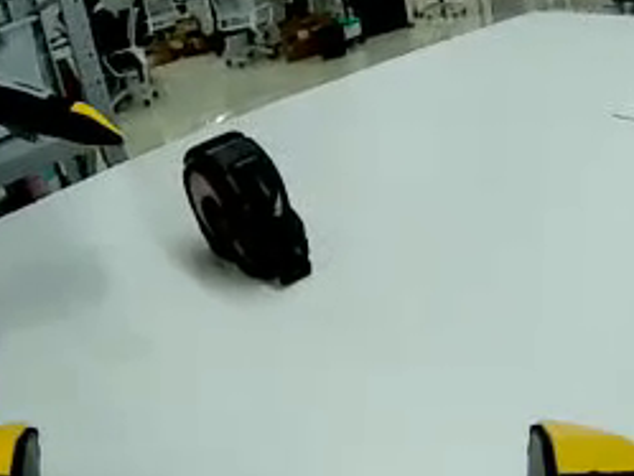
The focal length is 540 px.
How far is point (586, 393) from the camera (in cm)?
19.6
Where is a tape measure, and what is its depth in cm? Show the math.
Pixel: (245, 217)
Opposite edges: (209, 140), (281, 283)
Size in pixels = √((281 − 209)² + (283 − 140)²) = 160 px
Real size ≈ 10.5 cm
Distance from the camera = focal length × real size / size in pixels = 540 × 10.5 / 160 = 35.4 cm
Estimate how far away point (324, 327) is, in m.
0.288
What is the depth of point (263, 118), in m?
0.705
